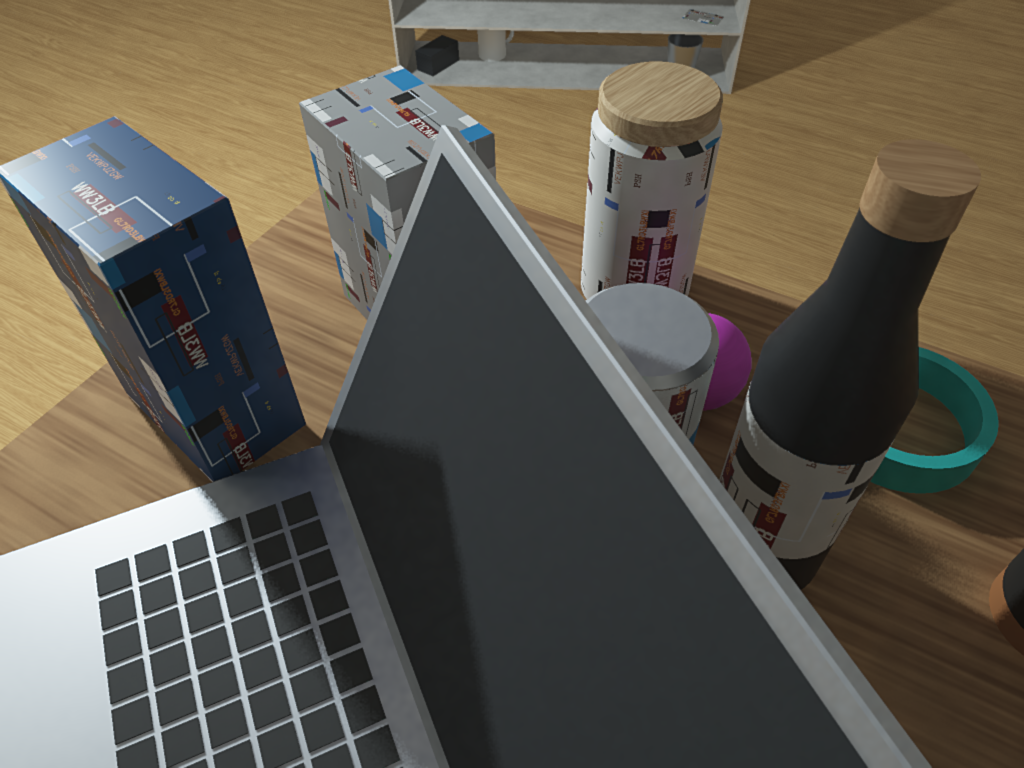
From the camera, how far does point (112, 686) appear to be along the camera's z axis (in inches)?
14.25

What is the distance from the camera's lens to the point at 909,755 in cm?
17.4

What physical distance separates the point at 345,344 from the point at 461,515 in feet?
0.745

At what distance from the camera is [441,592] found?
0.337m

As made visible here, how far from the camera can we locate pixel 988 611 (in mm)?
392

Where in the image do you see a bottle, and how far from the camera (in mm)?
[846,360], 282 mm

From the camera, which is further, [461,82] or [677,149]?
[461,82]

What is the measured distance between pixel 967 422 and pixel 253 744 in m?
0.414

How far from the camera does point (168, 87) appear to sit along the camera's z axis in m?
2.008

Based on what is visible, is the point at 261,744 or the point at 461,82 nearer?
the point at 261,744

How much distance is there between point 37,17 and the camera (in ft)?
7.466

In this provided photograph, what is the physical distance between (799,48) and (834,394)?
2103 millimetres

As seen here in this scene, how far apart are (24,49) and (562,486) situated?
2.490 m

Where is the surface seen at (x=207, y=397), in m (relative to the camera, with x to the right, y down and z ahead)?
(-0.154, 0.007, 0.404)

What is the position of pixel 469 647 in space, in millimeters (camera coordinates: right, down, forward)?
(-17, 105, 318)

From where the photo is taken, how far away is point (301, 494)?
1.403ft

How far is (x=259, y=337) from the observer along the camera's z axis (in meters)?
0.409

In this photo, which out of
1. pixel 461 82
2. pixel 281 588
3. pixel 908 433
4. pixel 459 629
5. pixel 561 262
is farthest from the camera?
pixel 461 82
